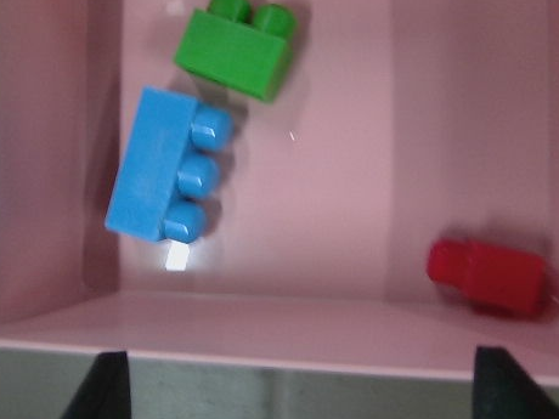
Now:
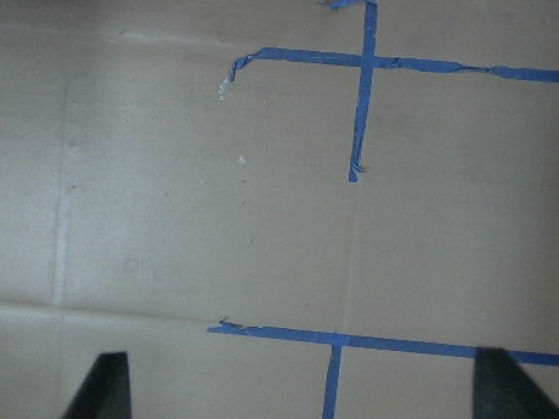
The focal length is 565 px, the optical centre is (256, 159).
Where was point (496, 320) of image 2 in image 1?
out of view
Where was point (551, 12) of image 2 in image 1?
out of view
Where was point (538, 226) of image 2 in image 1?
out of view
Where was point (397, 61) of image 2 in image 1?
out of view
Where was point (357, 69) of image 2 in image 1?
out of view
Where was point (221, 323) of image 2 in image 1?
out of view
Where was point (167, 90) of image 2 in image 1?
out of view
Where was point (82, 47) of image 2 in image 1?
out of view
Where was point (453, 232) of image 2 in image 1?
out of view
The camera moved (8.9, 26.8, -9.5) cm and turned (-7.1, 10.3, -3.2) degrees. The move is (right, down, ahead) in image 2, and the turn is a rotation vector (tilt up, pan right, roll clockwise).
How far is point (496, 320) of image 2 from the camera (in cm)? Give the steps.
In image 1: out of view, so can't triangulate
Depth: about 48.6 cm
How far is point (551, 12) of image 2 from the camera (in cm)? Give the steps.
In image 1: out of view, so can't triangulate
Depth: about 46.5 cm
